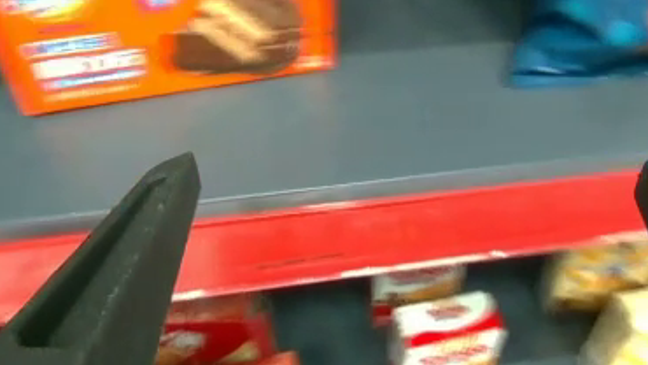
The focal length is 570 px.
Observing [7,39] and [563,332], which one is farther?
[563,332]

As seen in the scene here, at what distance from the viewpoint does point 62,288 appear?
8.7 cm

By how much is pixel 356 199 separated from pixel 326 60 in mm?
122

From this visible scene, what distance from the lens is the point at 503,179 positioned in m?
0.30

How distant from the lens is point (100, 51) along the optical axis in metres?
0.33

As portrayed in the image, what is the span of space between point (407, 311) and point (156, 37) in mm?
360

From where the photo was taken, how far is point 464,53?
0.39 metres

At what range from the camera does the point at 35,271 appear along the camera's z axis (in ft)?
0.94

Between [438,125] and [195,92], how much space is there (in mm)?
152

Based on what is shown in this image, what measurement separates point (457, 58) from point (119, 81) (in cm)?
21.6

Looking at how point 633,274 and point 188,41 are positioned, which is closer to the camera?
point 188,41

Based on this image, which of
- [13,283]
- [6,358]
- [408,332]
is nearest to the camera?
[6,358]

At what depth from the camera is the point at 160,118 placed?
348 mm

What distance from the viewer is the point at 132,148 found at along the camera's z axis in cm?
32.9

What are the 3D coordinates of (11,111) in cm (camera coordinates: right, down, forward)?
(-18.1, -4.1, 35.4)

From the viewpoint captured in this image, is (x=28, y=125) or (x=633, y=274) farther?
(x=633, y=274)

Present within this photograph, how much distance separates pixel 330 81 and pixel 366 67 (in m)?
0.03

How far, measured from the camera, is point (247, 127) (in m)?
0.34

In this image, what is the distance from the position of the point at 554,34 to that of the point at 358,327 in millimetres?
461

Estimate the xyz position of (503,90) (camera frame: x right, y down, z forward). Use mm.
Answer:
(114, -59, 357)

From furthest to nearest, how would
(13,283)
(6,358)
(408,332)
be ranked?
(408,332) → (13,283) → (6,358)

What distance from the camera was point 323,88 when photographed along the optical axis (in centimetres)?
37.0

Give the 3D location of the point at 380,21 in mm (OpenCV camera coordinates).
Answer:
(44, -121, 431)
